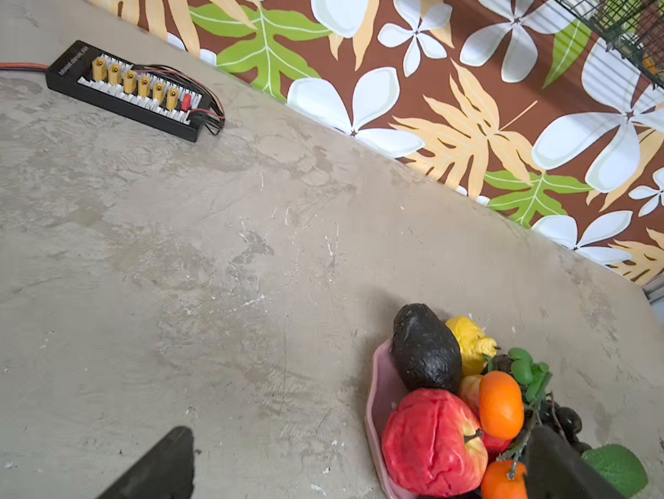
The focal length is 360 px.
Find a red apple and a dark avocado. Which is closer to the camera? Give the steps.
Red apple: pixel (436, 457), depth ≈ 24.7 cm
Dark avocado: pixel (425, 347), depth ≈ 30.9 cm
Comparison: 24.7 < 30.9
Closer to the camera: red apple
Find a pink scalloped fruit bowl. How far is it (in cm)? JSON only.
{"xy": [389, 392], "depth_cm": 32.5}
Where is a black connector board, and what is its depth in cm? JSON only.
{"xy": [74, 73], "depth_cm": 35.7}
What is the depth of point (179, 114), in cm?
39.4
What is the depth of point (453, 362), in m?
0.311
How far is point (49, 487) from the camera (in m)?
0.205
